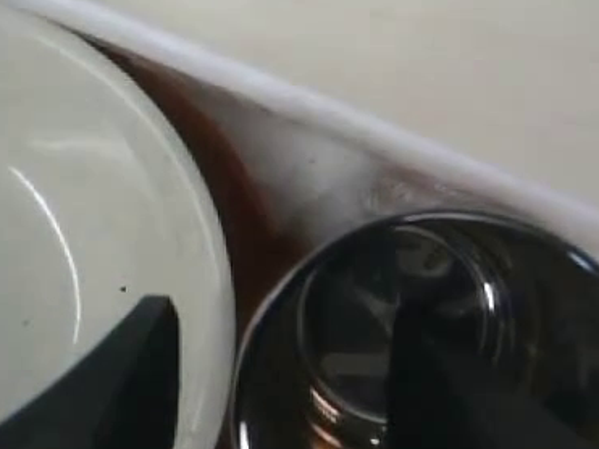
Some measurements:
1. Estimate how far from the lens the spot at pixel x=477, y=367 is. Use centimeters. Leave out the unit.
9.9
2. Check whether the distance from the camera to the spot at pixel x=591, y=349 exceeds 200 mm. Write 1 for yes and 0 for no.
0
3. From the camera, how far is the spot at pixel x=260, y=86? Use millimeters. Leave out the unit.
125
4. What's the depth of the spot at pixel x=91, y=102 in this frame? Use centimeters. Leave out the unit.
15.1
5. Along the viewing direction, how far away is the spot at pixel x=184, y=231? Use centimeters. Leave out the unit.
15.4
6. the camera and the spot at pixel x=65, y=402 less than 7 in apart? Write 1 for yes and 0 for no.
1
